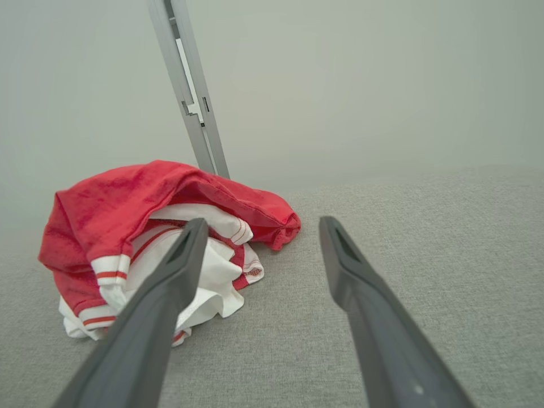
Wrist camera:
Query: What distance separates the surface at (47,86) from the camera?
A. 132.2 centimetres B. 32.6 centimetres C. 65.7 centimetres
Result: C
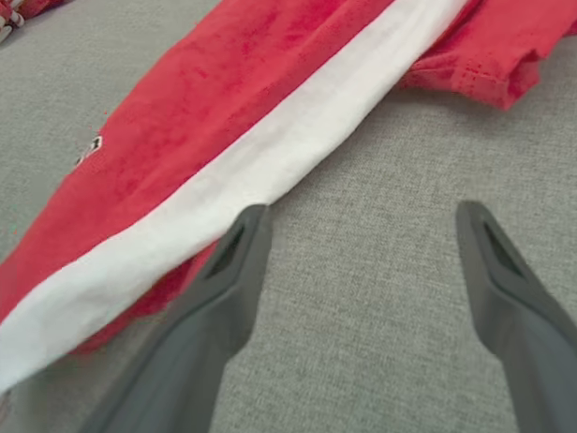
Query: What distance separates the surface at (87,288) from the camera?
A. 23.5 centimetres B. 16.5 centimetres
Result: B
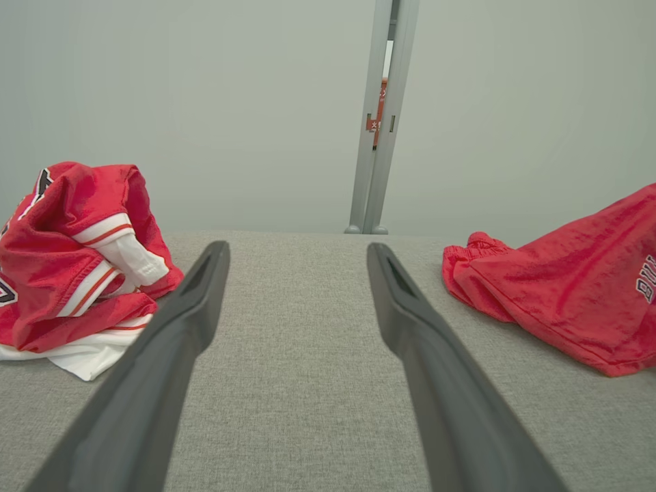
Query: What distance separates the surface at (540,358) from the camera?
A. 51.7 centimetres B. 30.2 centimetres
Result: B
